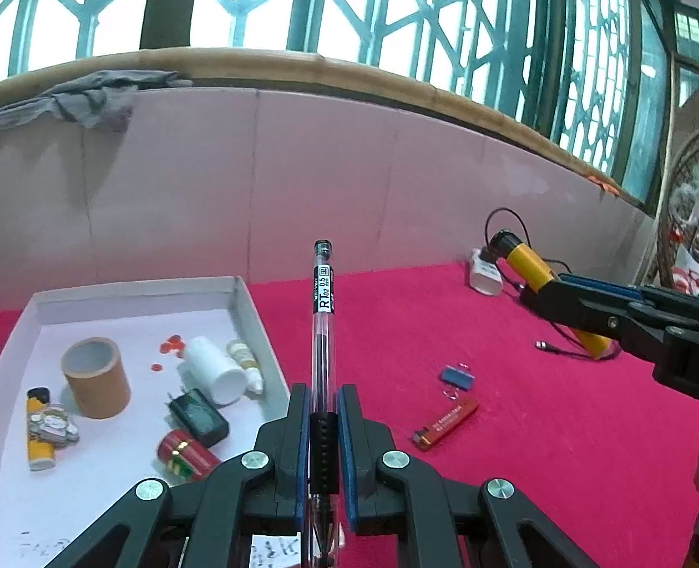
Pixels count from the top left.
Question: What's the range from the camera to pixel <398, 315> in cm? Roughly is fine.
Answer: Roughly 43cm.

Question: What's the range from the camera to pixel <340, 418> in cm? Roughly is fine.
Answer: Roughly 10cm.

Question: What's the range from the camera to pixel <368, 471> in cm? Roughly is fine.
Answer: Roughly 7cm.

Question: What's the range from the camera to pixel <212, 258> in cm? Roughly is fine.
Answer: Roughly 40cm.

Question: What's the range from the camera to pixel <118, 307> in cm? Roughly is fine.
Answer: Roughly 31cm.

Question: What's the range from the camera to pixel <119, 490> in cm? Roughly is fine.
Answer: Roughly 16cm.

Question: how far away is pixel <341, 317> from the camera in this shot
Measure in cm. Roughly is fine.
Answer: Roughly 41cm.

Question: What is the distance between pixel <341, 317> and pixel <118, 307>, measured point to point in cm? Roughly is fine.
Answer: Roughly 26cm.

